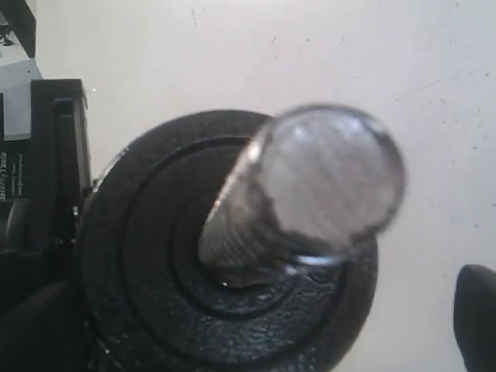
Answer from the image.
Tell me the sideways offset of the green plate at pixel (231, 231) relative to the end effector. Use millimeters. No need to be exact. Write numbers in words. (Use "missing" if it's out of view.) missing
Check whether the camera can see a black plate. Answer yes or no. Yes
